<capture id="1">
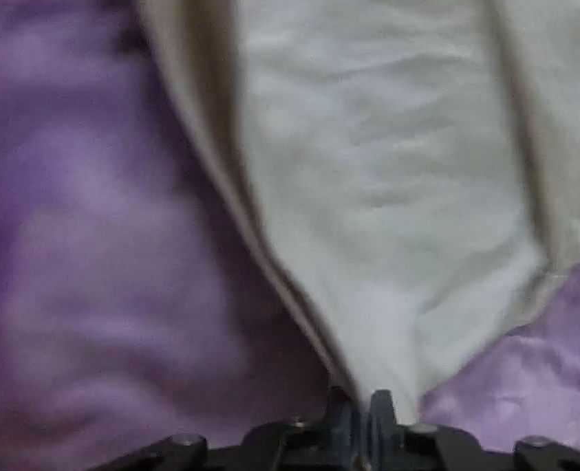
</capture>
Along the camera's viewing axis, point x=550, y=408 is 36 cm out.
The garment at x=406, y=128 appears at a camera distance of 32 cm.
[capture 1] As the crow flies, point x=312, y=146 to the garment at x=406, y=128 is 9 cm.
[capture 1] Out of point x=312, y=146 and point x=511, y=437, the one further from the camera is point x=511, y=437.
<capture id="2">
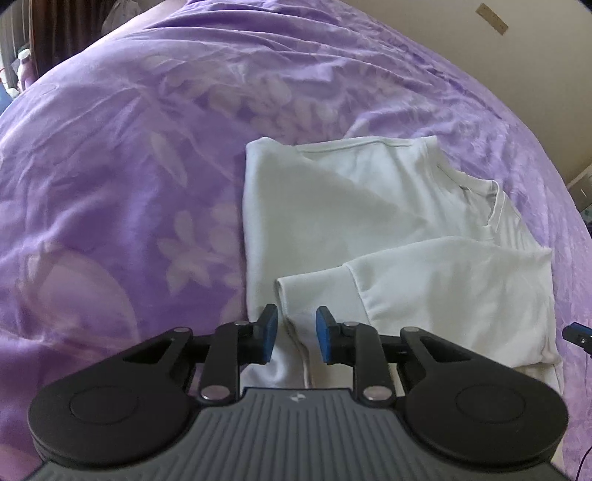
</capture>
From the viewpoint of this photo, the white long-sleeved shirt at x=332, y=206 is 21 cm away.
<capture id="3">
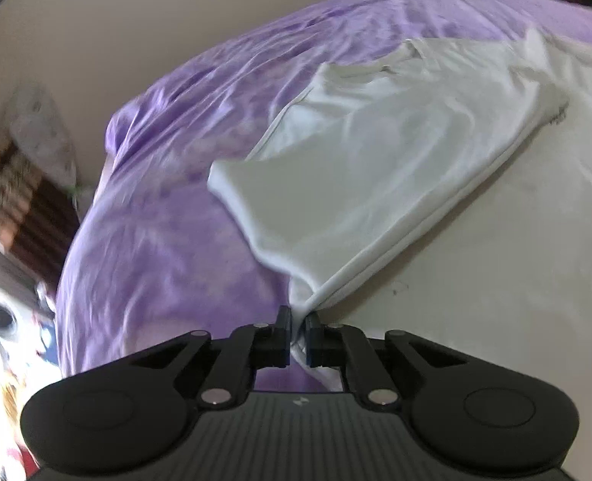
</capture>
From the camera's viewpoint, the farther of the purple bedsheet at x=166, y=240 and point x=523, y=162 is the purple bedsheet at x=166, y=240.
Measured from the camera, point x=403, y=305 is 14 cm away.
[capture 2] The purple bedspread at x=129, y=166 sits 15 cm from the camera.
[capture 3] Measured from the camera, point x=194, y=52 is 127 cm away.
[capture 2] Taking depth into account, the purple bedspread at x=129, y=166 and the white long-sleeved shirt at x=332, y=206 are 15 cm apart.
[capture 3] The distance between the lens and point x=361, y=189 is 21 cm.
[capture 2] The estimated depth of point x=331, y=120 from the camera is 27 cm.
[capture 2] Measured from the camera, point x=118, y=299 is 12 cm away.
